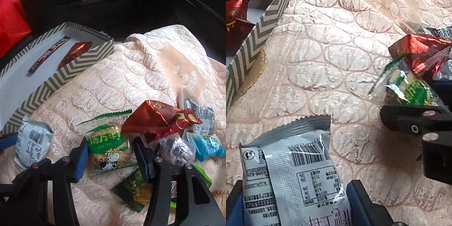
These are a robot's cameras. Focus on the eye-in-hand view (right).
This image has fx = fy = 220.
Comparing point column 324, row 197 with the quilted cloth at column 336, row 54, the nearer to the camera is point column 324, row 197.
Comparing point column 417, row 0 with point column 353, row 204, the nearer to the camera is point column 353, row 204.
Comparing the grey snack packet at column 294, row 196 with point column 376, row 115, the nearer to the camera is the grey snack packet at column 294, row 196.
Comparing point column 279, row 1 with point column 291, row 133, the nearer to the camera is point column 291, row 133.
